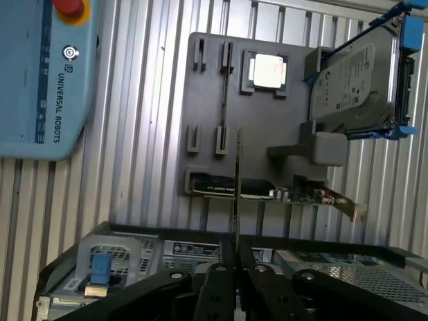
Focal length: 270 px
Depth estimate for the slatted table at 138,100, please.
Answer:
roughly 14.1 inches
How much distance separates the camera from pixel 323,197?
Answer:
roughly 12.2 inches
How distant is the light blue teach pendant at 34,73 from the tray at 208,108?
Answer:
roughly 8.1 inches
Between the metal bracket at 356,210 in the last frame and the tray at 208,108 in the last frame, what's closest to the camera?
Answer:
the metal bracket
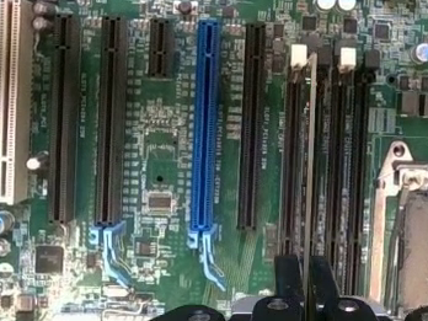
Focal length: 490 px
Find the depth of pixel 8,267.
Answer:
roughly 9.0 inches
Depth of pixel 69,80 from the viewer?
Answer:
roughly 8.4 inches
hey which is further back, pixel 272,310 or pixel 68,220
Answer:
pixel 68,220
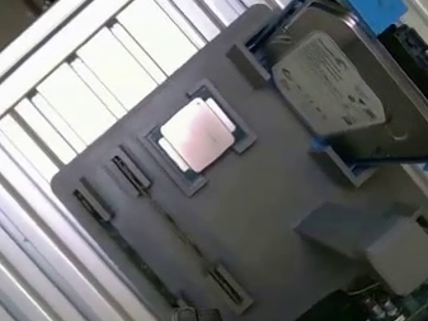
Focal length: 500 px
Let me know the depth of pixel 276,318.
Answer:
roughly 14.7 inches
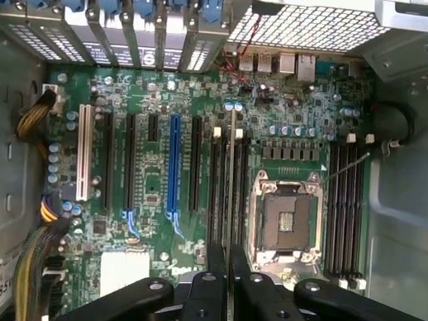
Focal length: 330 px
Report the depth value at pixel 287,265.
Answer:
roughly 13.0 inches
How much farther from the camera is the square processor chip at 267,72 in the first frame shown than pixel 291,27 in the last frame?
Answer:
4.7 inches
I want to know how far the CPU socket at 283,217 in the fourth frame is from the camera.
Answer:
roughly 13.0 inches
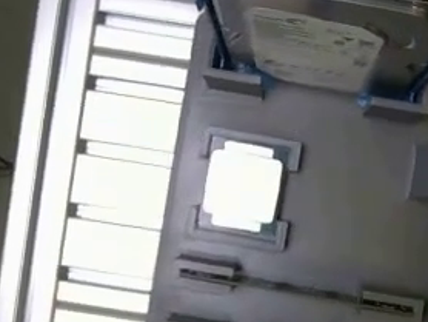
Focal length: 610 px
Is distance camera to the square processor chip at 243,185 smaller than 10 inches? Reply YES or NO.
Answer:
NO
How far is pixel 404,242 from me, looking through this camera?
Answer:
roughly 13.9 inches
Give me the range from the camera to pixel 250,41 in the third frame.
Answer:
roughly 13.5 inches
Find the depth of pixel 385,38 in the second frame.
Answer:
roughly 8.2 inches
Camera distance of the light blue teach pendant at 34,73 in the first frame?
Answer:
roughly 12.2 inches
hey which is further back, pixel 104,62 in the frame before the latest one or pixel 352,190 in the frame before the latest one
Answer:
pixel 352,190 in the frame before the latest one
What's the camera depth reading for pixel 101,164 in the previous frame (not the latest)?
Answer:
roughly 11.8 inches
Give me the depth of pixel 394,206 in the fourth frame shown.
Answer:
roughly 12.6 inches
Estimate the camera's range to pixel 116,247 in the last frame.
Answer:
roughly 15.0 inches
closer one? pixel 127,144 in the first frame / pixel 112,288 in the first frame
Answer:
pixel 112,288 in the first frame
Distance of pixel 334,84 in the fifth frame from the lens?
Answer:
roughly 13.4 inches
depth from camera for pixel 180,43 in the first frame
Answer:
roughly 14.4 inches
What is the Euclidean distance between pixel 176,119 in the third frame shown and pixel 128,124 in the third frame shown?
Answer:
roughly 1.5 inches
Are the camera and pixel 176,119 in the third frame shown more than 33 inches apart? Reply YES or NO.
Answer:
NO
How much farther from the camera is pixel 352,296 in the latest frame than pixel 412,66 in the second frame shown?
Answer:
5.6 inches
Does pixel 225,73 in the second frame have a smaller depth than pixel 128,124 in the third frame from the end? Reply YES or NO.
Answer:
YES
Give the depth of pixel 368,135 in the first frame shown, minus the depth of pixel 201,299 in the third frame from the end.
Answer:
-4.0 inches
